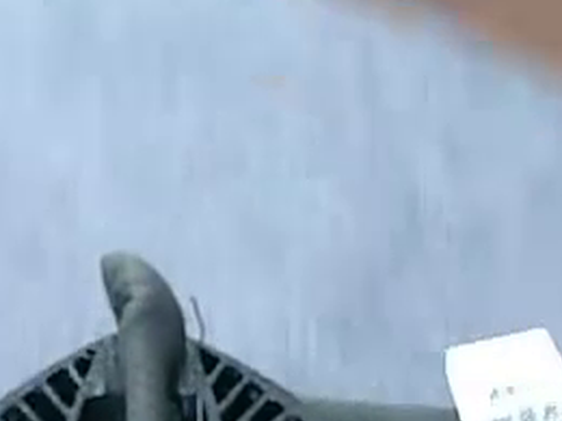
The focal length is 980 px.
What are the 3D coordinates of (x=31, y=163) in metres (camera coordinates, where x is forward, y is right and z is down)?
(0.274, -0.071, -0.014)

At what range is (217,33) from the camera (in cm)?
30.9

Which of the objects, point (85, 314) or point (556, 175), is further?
point (556, 175)

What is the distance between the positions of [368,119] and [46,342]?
0.383 ft

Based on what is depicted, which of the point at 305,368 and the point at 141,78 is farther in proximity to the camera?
the point at 141,78

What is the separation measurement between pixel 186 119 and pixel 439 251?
8.2cm

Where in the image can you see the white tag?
(515, 391)

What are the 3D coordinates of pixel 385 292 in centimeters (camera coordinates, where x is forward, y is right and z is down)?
(26.5, 2.8, 2.2)

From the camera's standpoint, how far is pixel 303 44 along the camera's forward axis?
1.018ft

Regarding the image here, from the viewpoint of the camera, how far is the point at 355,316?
0.259m

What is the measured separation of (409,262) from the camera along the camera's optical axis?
0.889 feet

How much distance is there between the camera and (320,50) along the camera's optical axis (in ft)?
1.017

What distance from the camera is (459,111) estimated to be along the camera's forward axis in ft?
0.992

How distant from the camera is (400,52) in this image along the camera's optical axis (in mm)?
313

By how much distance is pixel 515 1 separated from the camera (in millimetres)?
970

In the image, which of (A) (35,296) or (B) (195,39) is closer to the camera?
(A) (35,296)

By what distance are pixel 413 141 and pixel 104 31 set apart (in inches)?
3.99

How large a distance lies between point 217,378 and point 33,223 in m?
0.157
